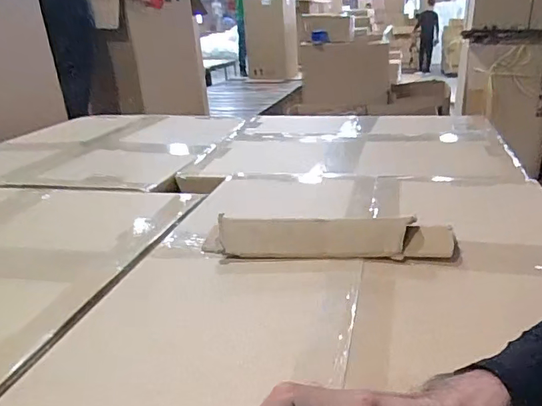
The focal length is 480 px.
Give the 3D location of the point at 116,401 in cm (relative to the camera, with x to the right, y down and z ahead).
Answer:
(-11.4, 15.0, 36.8)

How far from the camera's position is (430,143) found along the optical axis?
1.024 meters

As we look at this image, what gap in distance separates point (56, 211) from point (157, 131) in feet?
2.160

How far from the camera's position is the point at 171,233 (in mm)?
665

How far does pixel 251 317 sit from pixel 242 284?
2.69 inches

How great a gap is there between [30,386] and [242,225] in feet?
0.893

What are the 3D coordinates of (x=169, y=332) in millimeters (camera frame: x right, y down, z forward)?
(-91, 119, 447)

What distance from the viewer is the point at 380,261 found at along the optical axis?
0.542 m

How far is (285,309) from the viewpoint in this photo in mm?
468

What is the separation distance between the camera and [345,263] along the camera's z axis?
21.33 inches

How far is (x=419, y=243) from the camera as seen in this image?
546mm

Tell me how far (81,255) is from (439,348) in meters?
0.440

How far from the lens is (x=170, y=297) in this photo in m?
0.500

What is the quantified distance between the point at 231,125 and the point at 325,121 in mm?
304

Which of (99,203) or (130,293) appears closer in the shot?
(130,293)

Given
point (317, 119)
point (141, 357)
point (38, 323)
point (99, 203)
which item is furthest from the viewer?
point (317, 119)

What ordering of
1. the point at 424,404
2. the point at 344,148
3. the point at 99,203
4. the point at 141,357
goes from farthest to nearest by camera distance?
the point at 344,148 → the point at 99,203 → the point at 141,357 → the point at 424,404

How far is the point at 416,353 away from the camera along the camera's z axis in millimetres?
392

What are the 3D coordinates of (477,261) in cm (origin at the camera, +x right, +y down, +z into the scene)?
(23.9, 6.7, 52.5)

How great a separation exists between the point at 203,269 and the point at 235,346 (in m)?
0.163

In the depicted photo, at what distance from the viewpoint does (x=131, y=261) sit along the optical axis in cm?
60.0

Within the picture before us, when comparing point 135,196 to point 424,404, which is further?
point 135,196

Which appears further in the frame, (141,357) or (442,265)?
(442,265)
